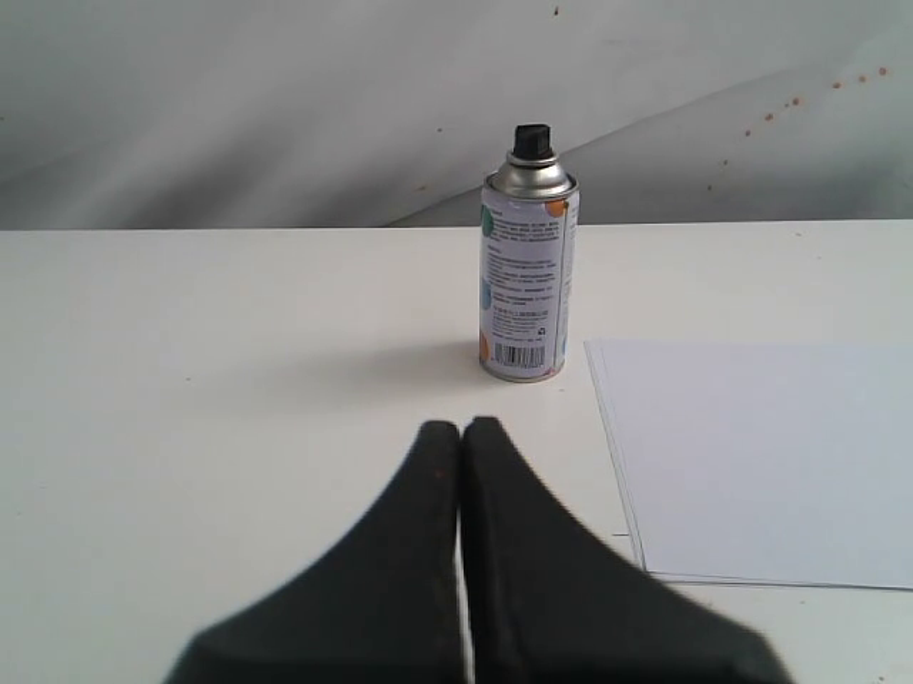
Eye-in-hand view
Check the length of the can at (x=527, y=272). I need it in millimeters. About 165 millimeters, I think.
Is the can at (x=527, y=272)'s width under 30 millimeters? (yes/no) no
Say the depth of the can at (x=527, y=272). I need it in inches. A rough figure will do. About 17 inches.
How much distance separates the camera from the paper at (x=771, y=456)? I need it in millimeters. Approximately 401 millimeters.
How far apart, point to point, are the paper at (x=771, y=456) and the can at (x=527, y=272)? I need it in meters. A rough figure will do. Somewhere around 0.17 meters.
